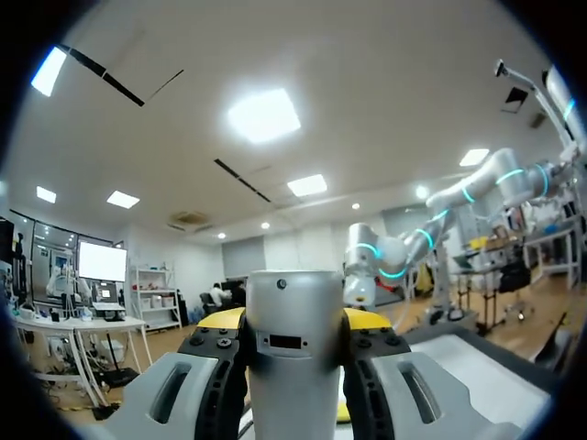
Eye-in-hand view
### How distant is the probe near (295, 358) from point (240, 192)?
3.43 m

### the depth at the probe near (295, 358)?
0.07 m

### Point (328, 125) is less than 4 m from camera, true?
Yes

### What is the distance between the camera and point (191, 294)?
4.63 m

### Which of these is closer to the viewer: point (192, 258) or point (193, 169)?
Point (193, 169)

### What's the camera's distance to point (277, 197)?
3.77 m

